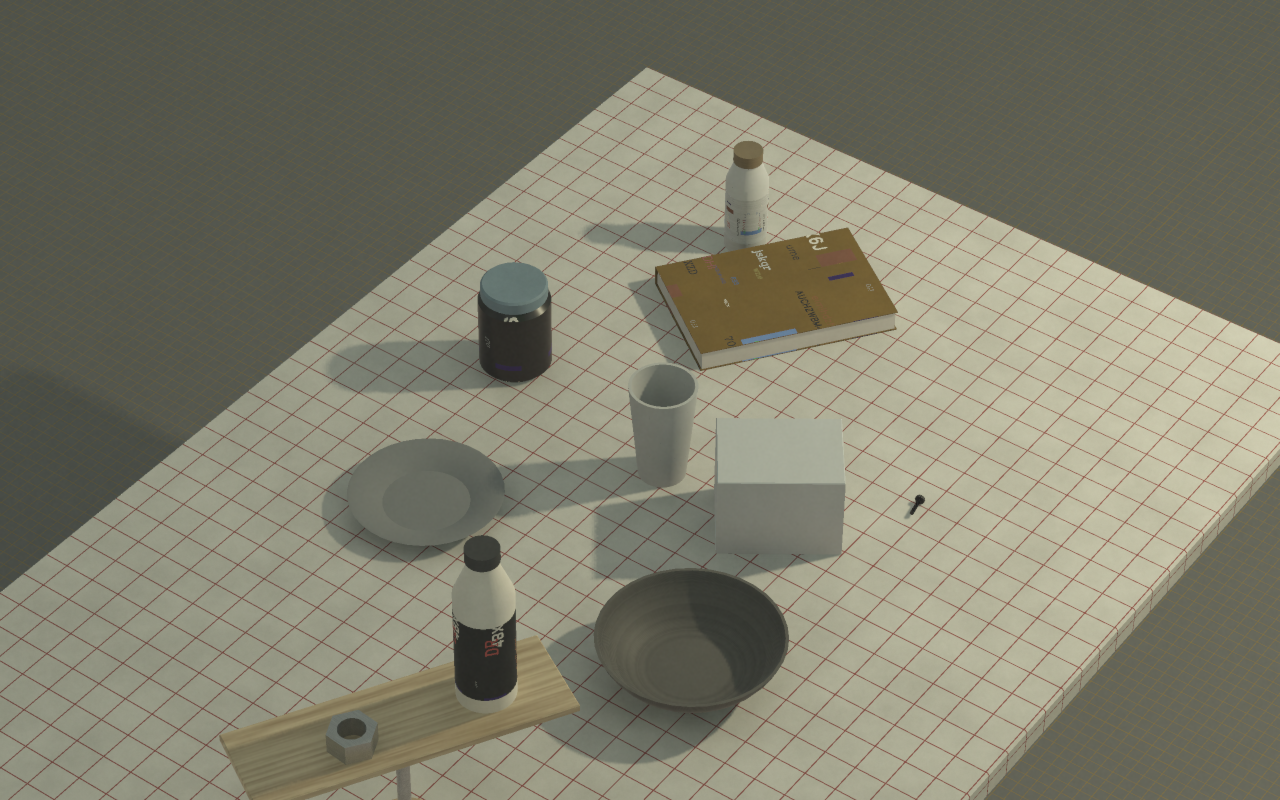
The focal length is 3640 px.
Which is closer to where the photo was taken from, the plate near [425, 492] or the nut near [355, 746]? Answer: The nut
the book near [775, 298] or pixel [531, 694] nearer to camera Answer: Pixel [531, 694]
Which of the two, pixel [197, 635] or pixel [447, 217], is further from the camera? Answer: Pixel [447, 217]
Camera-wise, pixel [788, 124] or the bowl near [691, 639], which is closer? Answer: The bowl near [691, 639]
